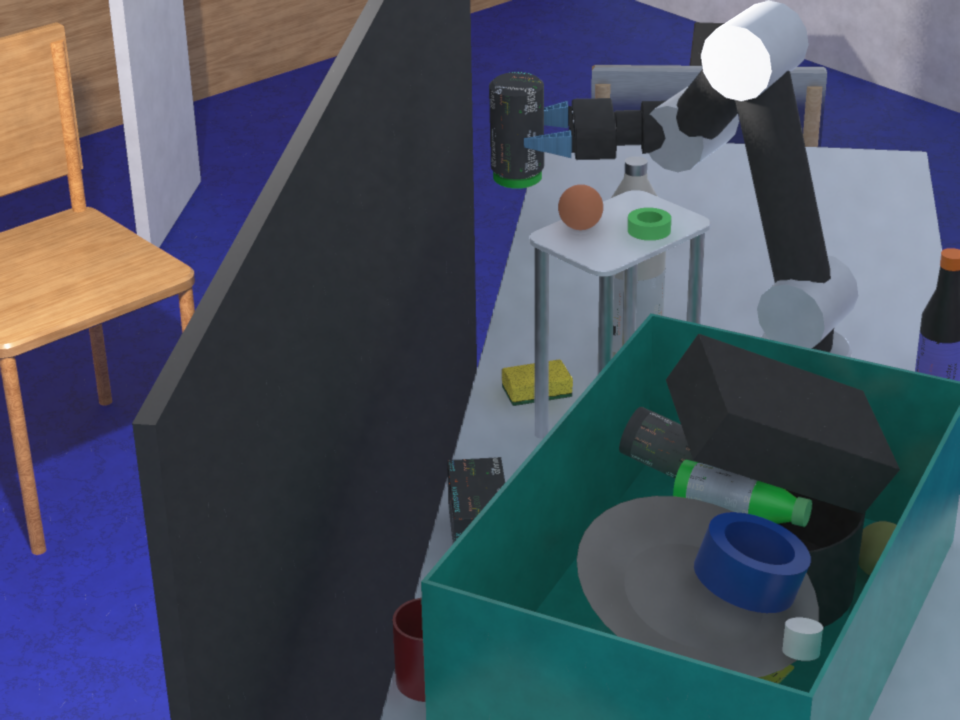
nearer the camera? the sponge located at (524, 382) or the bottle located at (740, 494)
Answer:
bottle
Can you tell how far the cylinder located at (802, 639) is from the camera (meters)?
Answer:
1.84
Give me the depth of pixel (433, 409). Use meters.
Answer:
3.07
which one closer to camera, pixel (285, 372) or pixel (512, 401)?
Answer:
pixel (285, 372)
